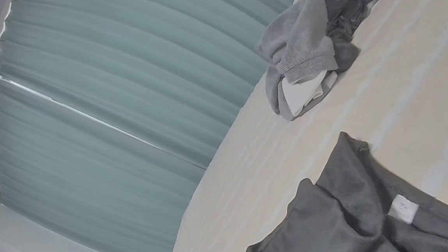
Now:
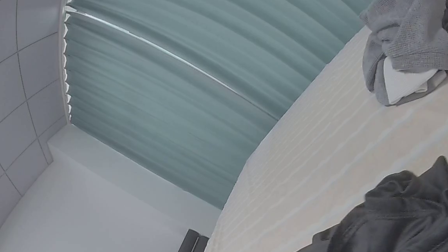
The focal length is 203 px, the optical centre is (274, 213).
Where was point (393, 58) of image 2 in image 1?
[287, 72]
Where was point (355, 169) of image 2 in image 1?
[275, 181]
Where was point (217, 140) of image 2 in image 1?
[149, 201]
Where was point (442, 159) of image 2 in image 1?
[343, 134]
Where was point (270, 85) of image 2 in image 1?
[192, 137]
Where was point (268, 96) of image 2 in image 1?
[192, 148]
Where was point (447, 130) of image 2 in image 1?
[346, 116]
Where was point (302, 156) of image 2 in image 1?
[229, 190]
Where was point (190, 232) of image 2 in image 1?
out of view
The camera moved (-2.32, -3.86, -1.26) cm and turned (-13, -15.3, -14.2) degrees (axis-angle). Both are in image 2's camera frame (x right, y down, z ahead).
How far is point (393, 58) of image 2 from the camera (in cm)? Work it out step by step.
Match in image 1: (287, 72)
Lens distortion: too large to triangulate
Depth by eye ≈ 21.7 cm
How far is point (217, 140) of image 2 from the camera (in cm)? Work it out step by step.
Match in image 1: (149, 201)
Lens distortion: too large to triangulate
Depth by eye ≈ 189.4 cm
